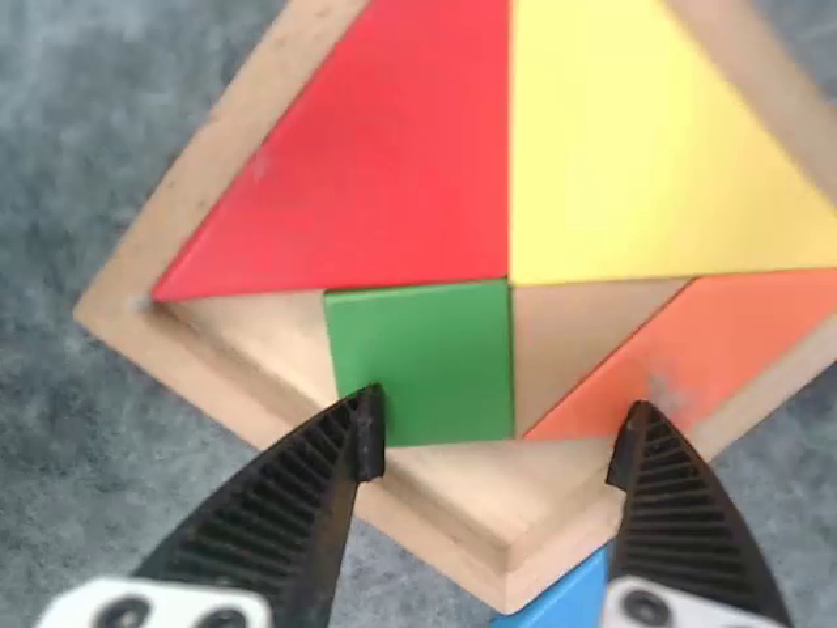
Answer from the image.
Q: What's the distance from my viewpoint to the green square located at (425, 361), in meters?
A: 0.128
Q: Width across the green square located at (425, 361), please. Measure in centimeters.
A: 3.8
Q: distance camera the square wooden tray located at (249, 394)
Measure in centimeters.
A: 12.8
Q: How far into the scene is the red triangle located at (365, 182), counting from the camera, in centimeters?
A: 11.2
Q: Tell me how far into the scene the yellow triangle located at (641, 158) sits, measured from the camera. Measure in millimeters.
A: 110
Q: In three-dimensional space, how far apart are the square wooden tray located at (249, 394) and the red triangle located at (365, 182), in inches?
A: 2.1
